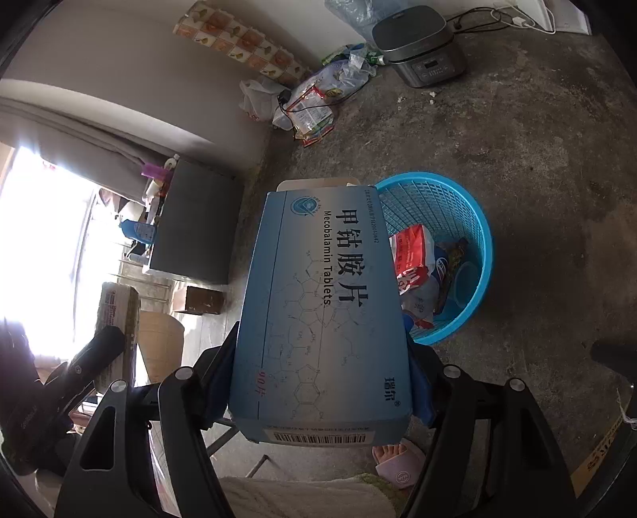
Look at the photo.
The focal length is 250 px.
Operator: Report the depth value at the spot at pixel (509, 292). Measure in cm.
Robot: Roughly 34.9 cm.
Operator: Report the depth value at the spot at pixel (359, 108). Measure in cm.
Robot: Roughly 74.6 cm.
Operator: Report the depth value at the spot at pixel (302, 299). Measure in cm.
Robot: Roughly 9.8 cm.
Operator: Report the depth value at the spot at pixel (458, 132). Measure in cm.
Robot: Roughly 47.2 cm.
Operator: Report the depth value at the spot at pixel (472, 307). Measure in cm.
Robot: Roughly 22.9 cm.
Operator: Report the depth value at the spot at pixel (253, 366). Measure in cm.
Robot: Roughly 8.3 cm.
